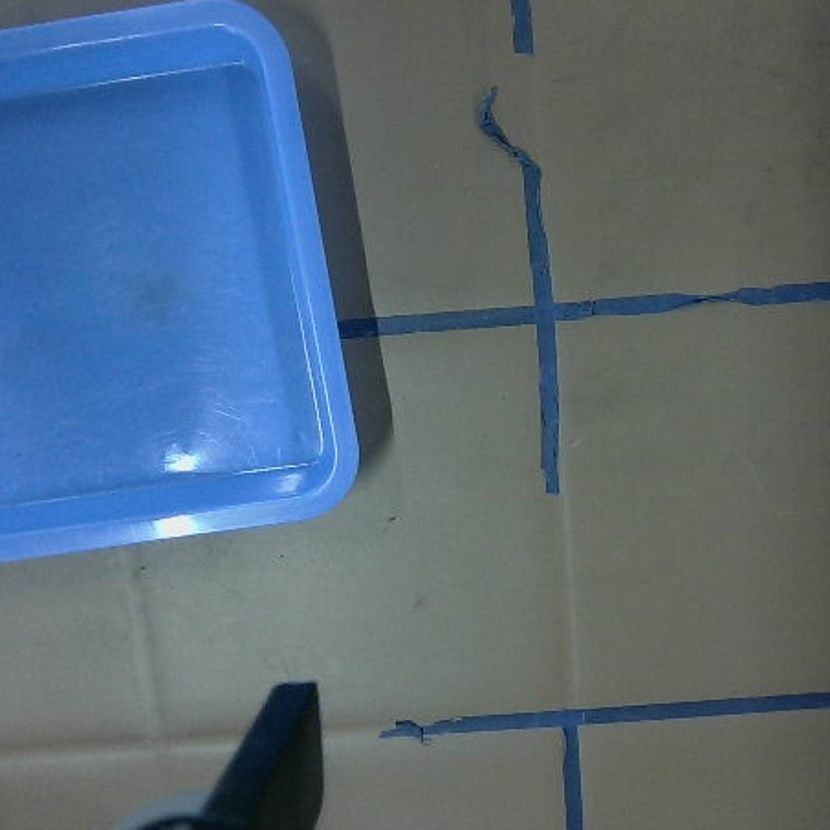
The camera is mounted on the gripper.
**Fingertips to the tray at (x=107, y=281), what's the distance? I need it in m. A rough figure will do. Format: JSON**
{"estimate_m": 0.40}

